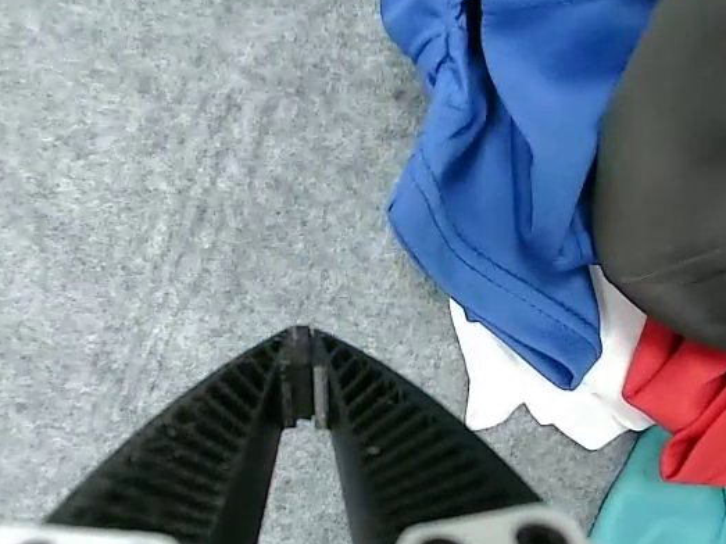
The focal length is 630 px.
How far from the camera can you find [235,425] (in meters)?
0.100

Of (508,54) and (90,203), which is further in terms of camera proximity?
(90,203)

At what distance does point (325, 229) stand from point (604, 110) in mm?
98

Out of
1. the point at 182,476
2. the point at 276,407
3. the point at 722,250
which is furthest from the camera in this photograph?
the point at 722,250

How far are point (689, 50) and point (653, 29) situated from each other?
0.012 meters

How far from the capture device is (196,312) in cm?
22.4

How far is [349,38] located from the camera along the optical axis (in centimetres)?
20.6

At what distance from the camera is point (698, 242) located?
0.149 m

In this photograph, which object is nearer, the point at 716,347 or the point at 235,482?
the point at 235,482

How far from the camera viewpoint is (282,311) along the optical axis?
0.226 m

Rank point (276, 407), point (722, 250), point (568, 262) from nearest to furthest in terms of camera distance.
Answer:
point (276, 407)
point (722, 250)
point (568, 262)

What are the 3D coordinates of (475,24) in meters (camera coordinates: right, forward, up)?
(0.029, 0.160, 0.063)

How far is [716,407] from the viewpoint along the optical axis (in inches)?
7.13

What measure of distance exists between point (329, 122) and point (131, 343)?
0.106 meters

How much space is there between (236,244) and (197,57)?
64 millimetres

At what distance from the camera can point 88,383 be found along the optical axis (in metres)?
0.227

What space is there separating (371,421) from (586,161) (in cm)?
9.9

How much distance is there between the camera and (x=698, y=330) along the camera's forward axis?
162 millimetres

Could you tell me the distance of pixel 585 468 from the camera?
248 millimetres

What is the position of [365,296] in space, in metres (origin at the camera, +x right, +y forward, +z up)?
(0.001, 0.227, -0.009)

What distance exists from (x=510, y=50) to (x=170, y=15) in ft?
0.365

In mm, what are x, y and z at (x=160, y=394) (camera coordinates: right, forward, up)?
(-74, 230, -45)

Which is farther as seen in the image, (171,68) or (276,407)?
(171,68)
